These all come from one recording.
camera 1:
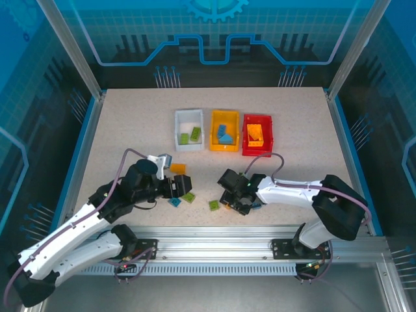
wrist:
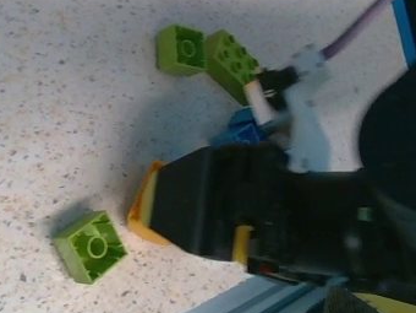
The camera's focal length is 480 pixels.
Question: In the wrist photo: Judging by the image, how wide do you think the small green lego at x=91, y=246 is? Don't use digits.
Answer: four centimetres

